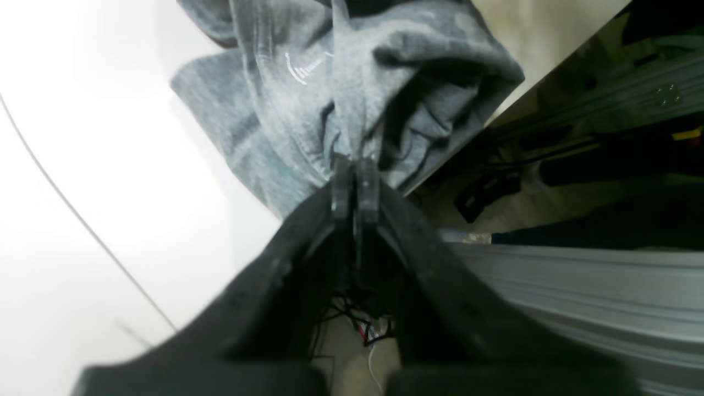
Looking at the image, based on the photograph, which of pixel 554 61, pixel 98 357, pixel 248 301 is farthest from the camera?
pixel 554 61

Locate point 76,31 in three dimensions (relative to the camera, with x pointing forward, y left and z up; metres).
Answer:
(0.169, 0.163, 0.098)

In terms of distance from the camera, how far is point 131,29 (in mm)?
179

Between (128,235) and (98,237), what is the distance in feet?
0.045

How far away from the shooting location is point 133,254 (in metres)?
0.168

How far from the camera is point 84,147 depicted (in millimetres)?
164

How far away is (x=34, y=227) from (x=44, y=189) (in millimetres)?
20

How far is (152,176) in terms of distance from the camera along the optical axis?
0.576ft

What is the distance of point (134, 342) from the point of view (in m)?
0.163

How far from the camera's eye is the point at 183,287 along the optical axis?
0.575 feet

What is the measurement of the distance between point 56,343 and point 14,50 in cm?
15.9

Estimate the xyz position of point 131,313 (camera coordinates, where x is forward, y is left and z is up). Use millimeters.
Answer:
(164, 126, -62)

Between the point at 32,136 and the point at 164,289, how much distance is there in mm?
107

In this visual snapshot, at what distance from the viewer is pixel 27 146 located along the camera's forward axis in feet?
0.508

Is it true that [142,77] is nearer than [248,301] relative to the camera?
No

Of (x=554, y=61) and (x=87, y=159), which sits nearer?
(x=87, y=159)

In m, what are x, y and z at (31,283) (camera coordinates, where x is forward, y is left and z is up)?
(0.150, 0.167, -0.042)

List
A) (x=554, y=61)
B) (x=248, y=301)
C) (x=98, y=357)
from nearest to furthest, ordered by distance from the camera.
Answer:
(x=248, y=301), (x=98, y=357), (x=554, y=61)

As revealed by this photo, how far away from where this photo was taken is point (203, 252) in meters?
0.182

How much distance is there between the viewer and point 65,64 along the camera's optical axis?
0.165 meters

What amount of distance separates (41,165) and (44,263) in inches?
2.05
